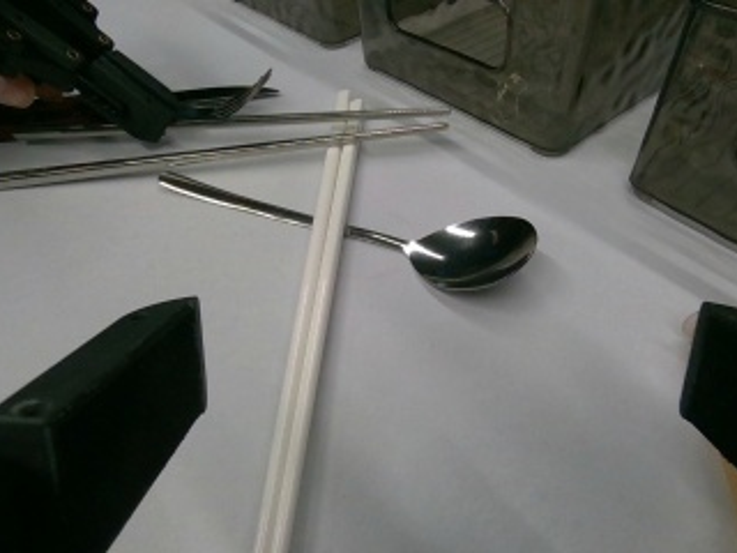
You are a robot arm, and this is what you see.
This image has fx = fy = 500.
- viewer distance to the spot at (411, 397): 16 cm
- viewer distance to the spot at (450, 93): 26 cm
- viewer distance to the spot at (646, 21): 21 cm
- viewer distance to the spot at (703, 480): 13 cm
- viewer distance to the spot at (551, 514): 13 cm
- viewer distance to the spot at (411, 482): 14 cm
